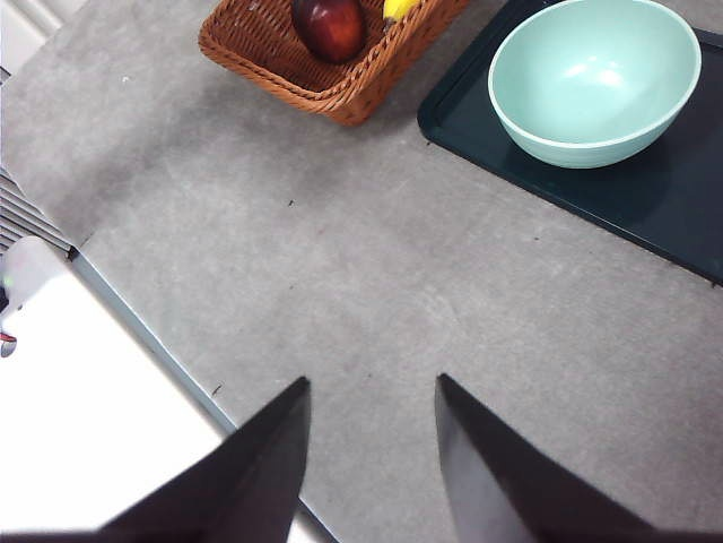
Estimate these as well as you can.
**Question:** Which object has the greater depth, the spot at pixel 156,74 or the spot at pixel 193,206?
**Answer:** spot at pixel 156,74

